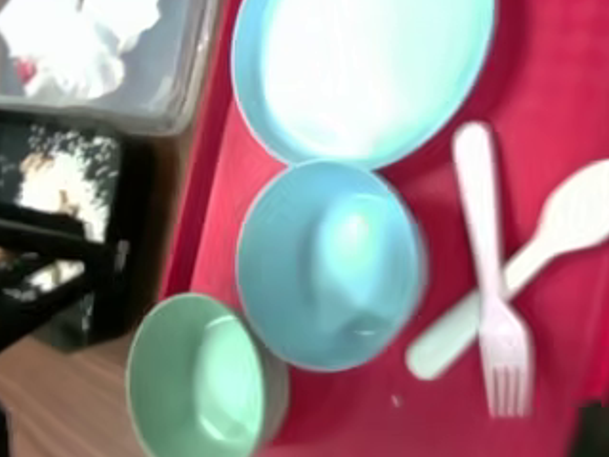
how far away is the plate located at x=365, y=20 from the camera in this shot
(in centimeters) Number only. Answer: 39.8
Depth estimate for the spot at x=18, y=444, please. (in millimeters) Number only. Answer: 566
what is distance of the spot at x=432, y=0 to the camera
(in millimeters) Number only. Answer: 370
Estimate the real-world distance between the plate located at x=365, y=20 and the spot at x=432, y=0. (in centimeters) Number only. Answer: 4.7
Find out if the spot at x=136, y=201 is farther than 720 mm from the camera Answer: no
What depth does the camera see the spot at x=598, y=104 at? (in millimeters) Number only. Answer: 323
